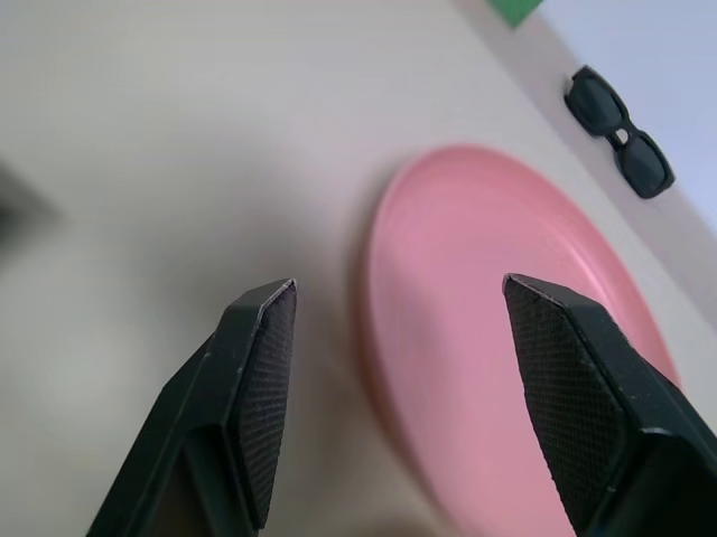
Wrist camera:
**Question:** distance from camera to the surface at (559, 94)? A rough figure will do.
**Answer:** 43 centimeters or so.

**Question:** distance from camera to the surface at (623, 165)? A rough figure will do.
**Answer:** 42 centimeters or so.

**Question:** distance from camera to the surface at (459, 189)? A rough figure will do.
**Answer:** 22 centimeters or so.

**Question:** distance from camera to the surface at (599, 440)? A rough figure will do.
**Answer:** 6 centimeters or so.

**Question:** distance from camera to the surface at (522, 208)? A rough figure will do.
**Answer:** 25 centimeters or so.

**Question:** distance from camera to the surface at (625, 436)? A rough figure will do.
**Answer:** 6 centimeters or so.

